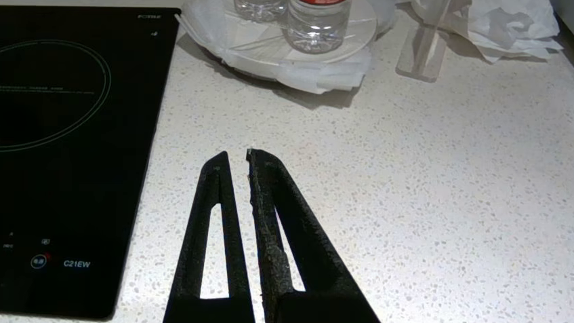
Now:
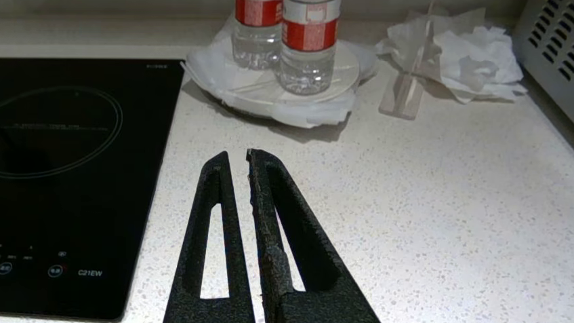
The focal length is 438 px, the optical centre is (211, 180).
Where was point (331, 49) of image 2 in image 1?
[347, 1]
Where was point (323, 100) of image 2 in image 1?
[335, 61]
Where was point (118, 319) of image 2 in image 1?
[109, 317]
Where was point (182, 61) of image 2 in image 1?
[177, 12]
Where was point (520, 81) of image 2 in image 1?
[555, 37]
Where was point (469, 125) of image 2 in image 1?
[496, 88]
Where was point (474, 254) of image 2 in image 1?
[497, 242]
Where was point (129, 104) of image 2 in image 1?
[117, 62]
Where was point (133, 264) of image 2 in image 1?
[124, 254]
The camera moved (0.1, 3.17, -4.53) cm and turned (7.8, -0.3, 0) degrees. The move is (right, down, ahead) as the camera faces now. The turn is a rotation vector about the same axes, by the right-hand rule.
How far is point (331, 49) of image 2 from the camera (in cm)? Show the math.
Same point in image 1: (347, 1)
Lens distortion: small
With the camera's turn undone = (347, 1) rotated by (-7.8, 0.3, 0) degrees = (343, 67)
Shift in y = 67 - 49 = 18 px
Pixels from centre = 67 - 180 = -113 px
Depth = (focal length · move down - pixels from centre · move ahead) / shift = (438 · 3.17 - (-113) · (-4.53)) / 18 = (1388.46 - 511.89) / 18 = 876.57 / 18 = 48.7 cm
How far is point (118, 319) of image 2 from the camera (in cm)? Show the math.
Same point in image 1: (109, 317)
Lens distortion: small
With the camera's turn undone = (109, 317) rotated by (-7.8, 0.3, 0) degrees = (106, 386)
Shift in y = 386 - 319 = 67 px
Pixels from centre = 386 - 180 = 206 px
Depth = (focal length · move down - pixels from centre · move ahead) / shift = (438 · 3.17 - 206 · (-4.53)) / 67 = (1388.46 - (-933.18)) / 67 = 2321.64 / 67 = 34.7 cm
